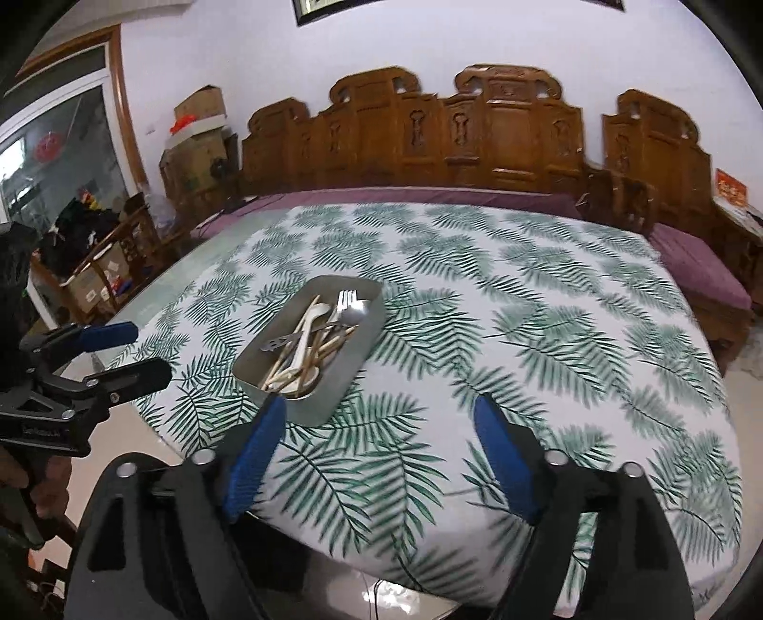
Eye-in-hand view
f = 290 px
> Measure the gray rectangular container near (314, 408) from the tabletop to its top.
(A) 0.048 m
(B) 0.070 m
(A) 0.048 m
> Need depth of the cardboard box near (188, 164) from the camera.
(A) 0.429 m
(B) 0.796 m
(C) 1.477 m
(C) 1.477 m
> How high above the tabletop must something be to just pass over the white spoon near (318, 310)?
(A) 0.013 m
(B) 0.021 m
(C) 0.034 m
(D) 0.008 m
(C) 0.034 m
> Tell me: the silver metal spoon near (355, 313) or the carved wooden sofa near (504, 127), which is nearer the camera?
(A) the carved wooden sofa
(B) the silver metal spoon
(B) the silver metal spoon
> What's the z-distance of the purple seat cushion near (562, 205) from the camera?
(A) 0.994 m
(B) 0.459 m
(A) 0.994 m
